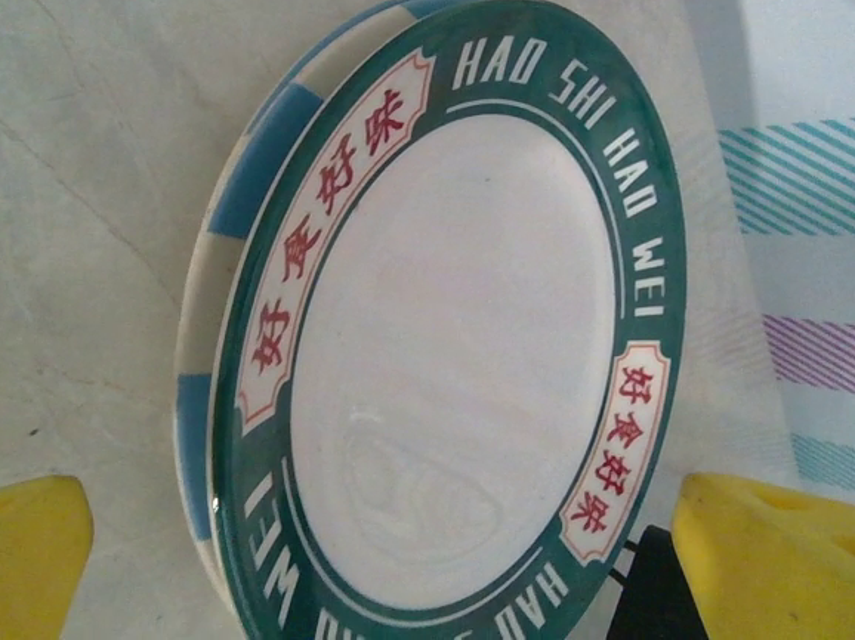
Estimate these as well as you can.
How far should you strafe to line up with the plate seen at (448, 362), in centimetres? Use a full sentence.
Measured sideways from the fingers, the position of the plate seen at (448, 362) is 2.0 centimetres right.
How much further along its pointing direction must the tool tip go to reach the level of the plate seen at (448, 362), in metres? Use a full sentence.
For the fingertips to be even with the plate seen at (448, 362), the arm must advance 0.074 metres.
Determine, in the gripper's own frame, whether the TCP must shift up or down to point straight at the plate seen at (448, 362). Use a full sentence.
To aim directly at the plate seen at (448, 362), the end effector must shift, in its own frame, down.
